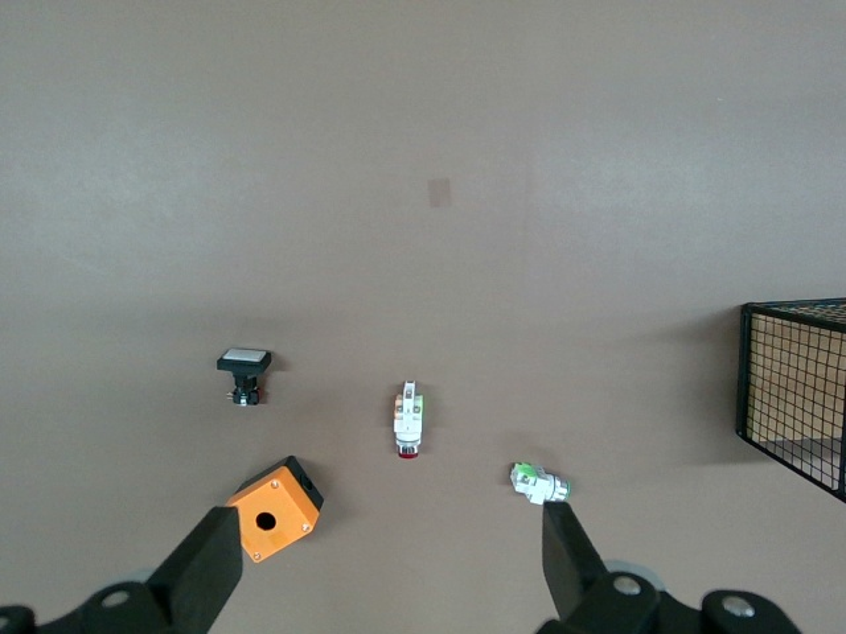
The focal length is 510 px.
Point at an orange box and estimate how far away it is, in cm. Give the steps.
Location: (278, 502)
Endpoints: (255, 476), (293, 540)
Size in the image = √((293 - 255)² + (540 - 476)²) = 74 px
Physical size ≈ 8.1 cm
Distance = focal length · physical size / size in the image = 510 · 8.1 / 74 = 55.8 cm
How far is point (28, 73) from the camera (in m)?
0.527
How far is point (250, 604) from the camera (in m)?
0.628
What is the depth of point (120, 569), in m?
0.621
